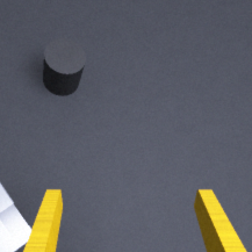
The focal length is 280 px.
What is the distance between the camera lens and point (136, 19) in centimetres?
40.4

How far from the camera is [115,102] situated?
345 millimetres

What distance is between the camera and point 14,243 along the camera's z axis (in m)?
0.208

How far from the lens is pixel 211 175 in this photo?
1.146 ft

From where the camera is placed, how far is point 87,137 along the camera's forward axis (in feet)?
1.044
